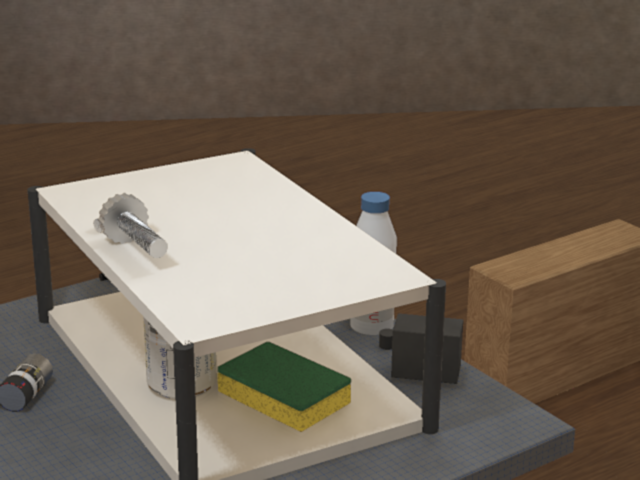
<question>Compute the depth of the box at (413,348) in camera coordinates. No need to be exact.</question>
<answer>1.4 m</answer>
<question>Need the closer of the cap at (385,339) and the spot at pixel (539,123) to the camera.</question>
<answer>the cap at (385,339)</answer>
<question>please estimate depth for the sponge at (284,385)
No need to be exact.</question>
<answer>1.3 m</answer>
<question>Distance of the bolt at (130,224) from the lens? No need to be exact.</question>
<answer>1.3 m</answer>
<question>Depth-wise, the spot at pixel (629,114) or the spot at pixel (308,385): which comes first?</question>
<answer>the spot at pixel (308,385)</answer>
